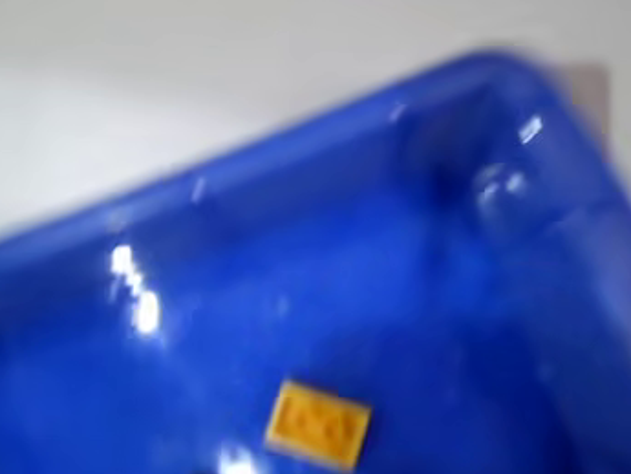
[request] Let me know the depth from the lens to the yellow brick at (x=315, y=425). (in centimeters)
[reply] 18.7cm
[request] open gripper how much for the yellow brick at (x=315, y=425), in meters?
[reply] 0.027m
